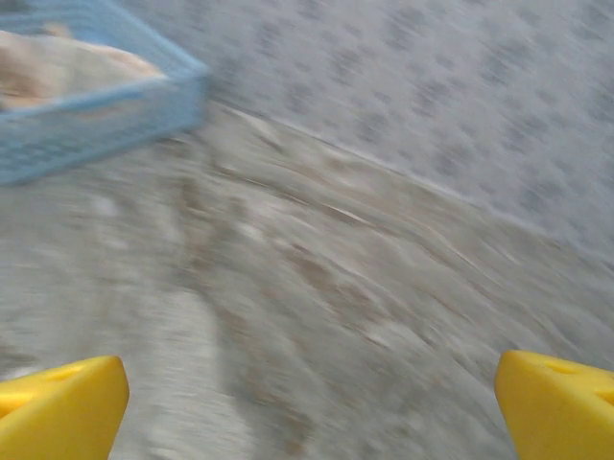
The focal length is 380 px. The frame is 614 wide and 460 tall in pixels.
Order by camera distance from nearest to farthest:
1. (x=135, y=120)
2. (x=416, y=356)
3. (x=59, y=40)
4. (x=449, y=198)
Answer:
1. (x=416, y=356)
2. (x=59, y=40)
3. (x=135, y=120)
4. (x=449, y=198)

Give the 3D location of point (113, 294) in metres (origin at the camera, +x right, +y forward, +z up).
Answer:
(-0.167, 0.319, -0.055)

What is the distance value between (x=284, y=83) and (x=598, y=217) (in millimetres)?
440

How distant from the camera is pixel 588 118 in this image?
0.396 metres

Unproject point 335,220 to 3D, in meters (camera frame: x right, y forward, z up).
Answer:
(0.031, 0.426, 0.011)

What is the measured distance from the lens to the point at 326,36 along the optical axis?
469mm

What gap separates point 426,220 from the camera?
0.451 meters

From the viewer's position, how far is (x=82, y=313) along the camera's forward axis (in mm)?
303

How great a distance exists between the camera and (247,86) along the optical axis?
56.6cm

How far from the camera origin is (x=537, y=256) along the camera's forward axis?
0.439 meters

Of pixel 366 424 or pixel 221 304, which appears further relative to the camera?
pixel 221 304

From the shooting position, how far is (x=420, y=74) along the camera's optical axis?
1.461 feet

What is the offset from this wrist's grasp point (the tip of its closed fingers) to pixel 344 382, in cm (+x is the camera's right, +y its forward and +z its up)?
(2.8, 20.5, -8.7)

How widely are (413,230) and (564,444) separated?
14.76 inches

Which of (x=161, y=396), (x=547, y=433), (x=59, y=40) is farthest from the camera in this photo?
(x=59, y=40)

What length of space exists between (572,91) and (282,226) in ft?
1.102

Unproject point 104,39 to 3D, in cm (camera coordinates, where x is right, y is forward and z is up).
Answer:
(-32.9, 59.7, 30.7)

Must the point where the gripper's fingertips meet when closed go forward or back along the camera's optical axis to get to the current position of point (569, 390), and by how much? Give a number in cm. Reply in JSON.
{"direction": "back", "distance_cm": 2.4}

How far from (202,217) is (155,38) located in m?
0.296

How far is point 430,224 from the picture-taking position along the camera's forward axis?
448 millimetres

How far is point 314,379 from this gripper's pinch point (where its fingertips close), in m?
0.219

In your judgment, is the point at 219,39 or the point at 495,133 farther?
the point at 219,39

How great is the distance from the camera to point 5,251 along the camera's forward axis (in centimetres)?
33.1

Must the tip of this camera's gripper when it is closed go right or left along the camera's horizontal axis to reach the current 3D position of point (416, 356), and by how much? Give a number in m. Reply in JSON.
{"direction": "right", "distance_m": 0.093}

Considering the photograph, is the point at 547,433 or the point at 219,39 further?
the point at 219,39

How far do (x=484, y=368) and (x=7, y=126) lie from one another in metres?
0.483

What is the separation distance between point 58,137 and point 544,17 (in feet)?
1.659
